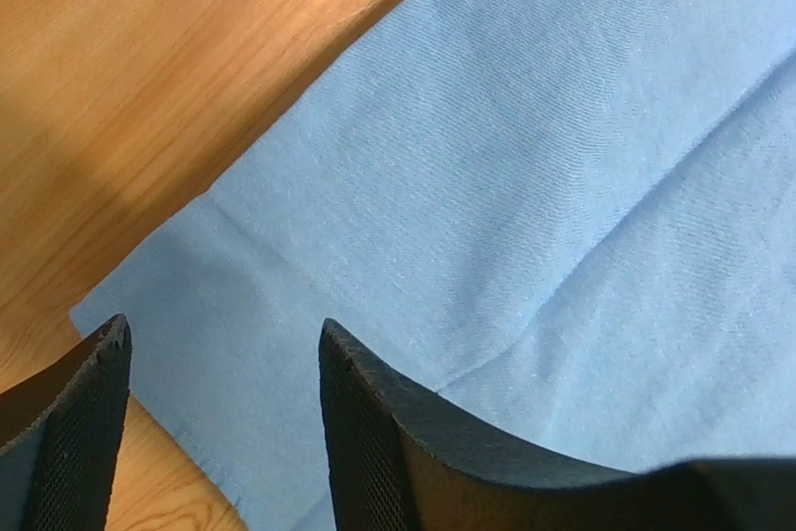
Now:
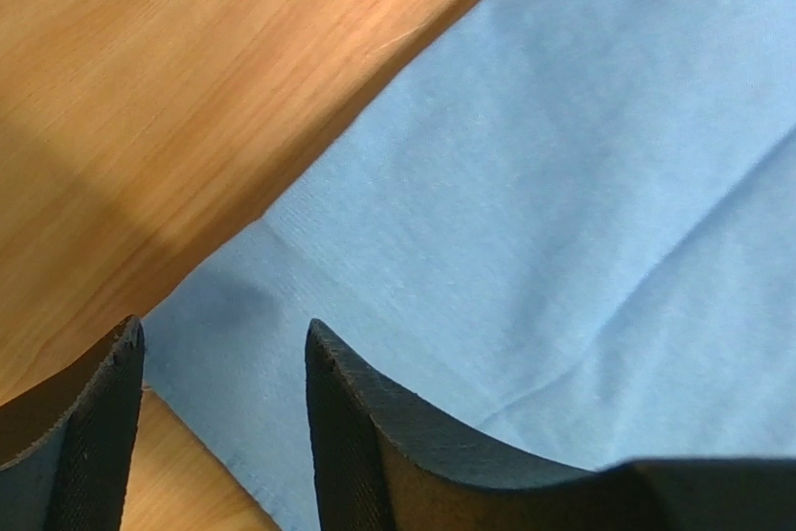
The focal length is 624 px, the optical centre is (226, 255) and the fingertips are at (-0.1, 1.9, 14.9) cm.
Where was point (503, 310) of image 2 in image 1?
[445, 288]
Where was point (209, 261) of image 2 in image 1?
[156, 234]
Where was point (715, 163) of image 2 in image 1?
[647, 149]
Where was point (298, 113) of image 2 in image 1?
[245, 90]
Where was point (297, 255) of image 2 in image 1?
[243, 229]
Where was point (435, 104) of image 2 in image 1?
[378, 85]
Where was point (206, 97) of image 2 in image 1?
[154, 72]
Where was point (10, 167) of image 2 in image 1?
out of view
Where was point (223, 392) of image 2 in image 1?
[171, 364]
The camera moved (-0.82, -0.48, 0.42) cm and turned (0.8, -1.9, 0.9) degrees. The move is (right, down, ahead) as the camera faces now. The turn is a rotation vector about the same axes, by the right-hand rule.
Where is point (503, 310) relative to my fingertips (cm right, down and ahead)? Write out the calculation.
Match in image 1: (445, 288)
Lens distortion: small
Without the rotation = (445, 288) rotated by (-0.8, 1.9, -0.9) degrees = (469, 294)
Parallax in x = 469 - 503 = -34 px
Pixels from centre = 469 - 226 = 243 px
Depth = (focal length * move right - pixels from centre * move ahead) / parallax = (624 * (-0.82) - 243 * 0.42) / (-34) = (-511.68 - 102.06) / (-34) = -613.74 / (-34) = 18.1 cm
Right of the camera = (x - centre x) * depth / focal length = (503 - 226) * 18.1 / 624 = 8.0 cm
Down from the camera = (y - centre y) * depth / focal length = (310 - 255) * 18.1 / 624 = 1.6 cm
From the fingertips = (right, down, depth) - fingertips = (8.0, 1.6, 18.1) - (-0.1, 1.9, 14.9) = (8.1, -0.3, 3.2) cm
Would closing now pinch that exact spot? no
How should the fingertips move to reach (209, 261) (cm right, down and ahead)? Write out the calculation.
Match in image 1: (156, 234)
Lens distortion: small
Without the rotation = (156, 234) rotated by (-0.8, 1.9, -0.9) degrees = (177, 244)
Parallax in x = 177 - 209 = -32 px
Pixels from centre = 177 - 226 = -49 px
Depth = (focal length * move right - pixels from centre * move ahead) / parallax = (624 * (-0.82) - (-49) * 0.42) / (-32) = (-511.68 - (-20.58)) / (-32) = -491.1 / (-32) = 15.3 cm
Right of the camera = (x - centre x) * depth / focal length = (209 - 226) * 15.3 / 624 = -0.4 cm
Down from the camera = (y - centre y) * depth / focal length = (261 - 255) * 15.3 / 624 = 0.1 cm
From the fingertips = (right, down, depth) - fingertips = (-0.4, 0.1, 15.3) - (-0.1, 1.9, 14.9) = (-0.3, -1.8, 0.4) cm
Would closing now pinch that exact spot? no
